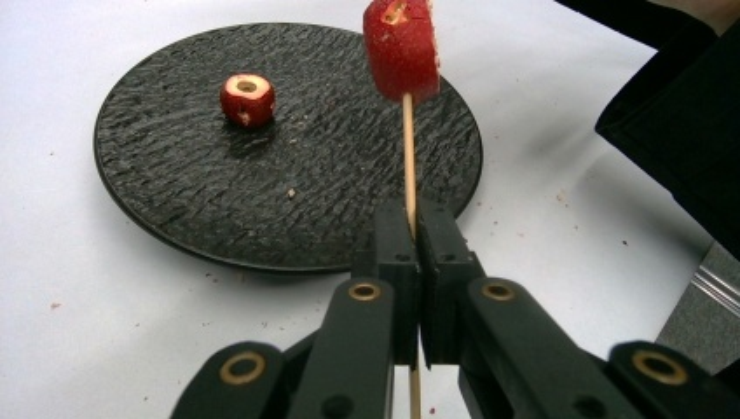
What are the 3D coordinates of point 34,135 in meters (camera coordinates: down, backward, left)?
(-0.041, -0.207, 0.185)

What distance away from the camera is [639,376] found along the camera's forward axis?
0.175 ft

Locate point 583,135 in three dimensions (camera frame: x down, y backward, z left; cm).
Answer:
(-5.6, -28.3, -16.0)

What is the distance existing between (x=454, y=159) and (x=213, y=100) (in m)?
0.148

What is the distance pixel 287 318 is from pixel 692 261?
0.753ft

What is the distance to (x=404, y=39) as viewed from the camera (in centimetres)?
8.9

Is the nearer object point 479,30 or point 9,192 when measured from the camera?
point 9,192

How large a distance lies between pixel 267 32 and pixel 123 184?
0.159m

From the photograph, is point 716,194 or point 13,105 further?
point 13,105

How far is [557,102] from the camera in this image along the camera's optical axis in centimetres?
30.8

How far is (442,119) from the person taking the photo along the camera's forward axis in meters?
0.239

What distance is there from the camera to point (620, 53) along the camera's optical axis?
1.255 feet

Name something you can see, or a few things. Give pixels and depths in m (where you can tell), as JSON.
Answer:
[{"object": "skewer", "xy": [407, 149]}, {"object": "threaded fruit slice", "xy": [402, 48], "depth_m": 0.090}, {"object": "plate", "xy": [175, 191], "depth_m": 0.176}, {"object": "loose slice", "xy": [246, 98], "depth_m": 0.209}]

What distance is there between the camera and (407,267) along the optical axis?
0.078 m

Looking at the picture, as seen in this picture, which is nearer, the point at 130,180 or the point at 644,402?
the point at 644,402

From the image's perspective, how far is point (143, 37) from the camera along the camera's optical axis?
27.9cm

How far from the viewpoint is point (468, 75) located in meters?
0.313
